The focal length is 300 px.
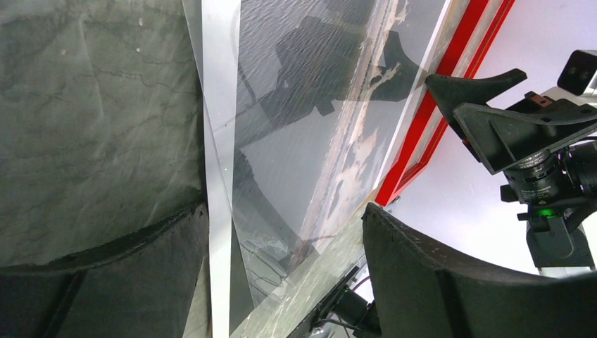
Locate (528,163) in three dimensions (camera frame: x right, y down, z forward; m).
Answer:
(0.262, -0.009, 0.341)

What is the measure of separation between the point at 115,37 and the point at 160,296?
0.257ft

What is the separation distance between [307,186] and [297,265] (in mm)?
112

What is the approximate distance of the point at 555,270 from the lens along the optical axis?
0.373 m

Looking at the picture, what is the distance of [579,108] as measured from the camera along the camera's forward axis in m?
0.280

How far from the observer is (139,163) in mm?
108

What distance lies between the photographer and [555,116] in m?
0.281

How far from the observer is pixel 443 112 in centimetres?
38.9

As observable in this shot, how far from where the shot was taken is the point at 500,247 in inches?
28.48

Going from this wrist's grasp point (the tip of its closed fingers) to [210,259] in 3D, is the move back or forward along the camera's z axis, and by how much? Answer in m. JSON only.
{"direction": "forward", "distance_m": 0.025}

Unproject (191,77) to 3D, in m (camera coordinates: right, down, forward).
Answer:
(-0.038, -0.033, 0.109)

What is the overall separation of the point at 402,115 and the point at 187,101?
31.5 cm

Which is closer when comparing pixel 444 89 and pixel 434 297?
pixel 434 297

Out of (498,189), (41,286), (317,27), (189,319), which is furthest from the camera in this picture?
(498,189)

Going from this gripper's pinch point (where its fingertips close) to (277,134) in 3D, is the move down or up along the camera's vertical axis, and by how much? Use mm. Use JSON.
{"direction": "up", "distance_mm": 37}

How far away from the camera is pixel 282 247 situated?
0.829 ft

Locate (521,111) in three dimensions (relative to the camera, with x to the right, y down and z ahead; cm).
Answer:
(26.4, -7.0, 35.5)

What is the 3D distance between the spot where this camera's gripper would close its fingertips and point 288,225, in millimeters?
95

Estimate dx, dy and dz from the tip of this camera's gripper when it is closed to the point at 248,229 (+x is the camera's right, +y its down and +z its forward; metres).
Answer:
(-0.025, 0.019, 0.043)

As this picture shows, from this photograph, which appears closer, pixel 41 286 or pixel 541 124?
pixel 41 286

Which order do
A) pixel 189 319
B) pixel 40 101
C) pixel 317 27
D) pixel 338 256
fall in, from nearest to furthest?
pixel 40 101 → pixel 317 27 → pixel 189 319 → pixel 338 256

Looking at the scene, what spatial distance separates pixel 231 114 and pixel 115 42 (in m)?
0.056

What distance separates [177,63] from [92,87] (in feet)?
0.091

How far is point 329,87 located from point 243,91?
0.073 meters

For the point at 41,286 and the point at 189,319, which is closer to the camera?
the point at 41,286

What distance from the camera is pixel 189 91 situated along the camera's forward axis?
0.111 meters

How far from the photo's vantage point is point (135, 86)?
94 millimetres
